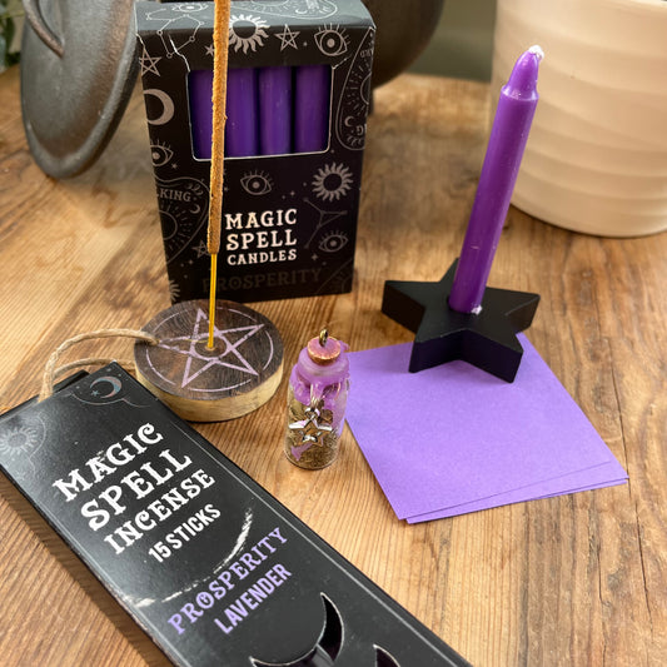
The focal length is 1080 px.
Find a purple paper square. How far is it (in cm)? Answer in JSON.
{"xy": [471, 433], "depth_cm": 35.0}
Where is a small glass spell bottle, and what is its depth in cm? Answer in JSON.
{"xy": [317, 403], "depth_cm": 32.3}
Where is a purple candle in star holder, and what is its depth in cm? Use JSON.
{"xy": [464, 282], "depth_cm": 37.2}
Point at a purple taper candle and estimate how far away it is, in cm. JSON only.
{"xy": [497, 182], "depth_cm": 34.7}
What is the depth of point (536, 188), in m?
0.437
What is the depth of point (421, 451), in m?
0.343
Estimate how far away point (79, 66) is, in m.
0.391
